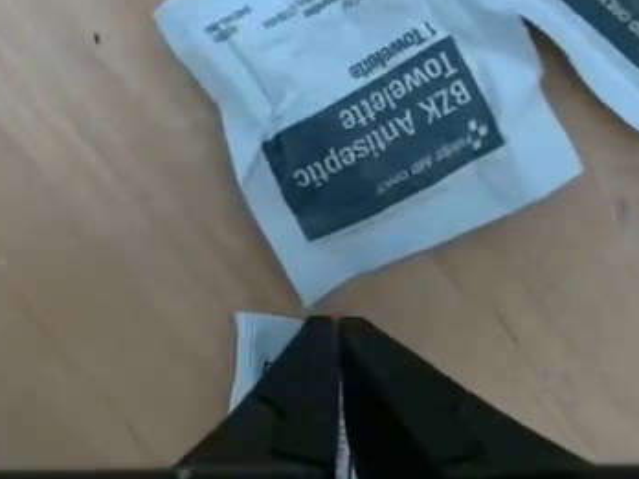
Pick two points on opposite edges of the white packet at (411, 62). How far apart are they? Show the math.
Real size: about 4.6 cm
Edge pixels: (231, 153), (513, 12)
Size in pixels = sqrt((513 - 231)^2 + (153 - 12)^2) = 315 px
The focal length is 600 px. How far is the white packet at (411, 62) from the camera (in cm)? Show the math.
Depth = focal length * real size / size in pixels = 600 * 4.6 / 315 = 8.8 cm
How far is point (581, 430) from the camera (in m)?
0.108
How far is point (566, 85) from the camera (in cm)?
9.0
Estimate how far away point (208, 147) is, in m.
0.091
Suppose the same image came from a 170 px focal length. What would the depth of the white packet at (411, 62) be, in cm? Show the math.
Depth = focal length * real size / size in pixels = 170 * 4.6 / 315 = 2.5 cm
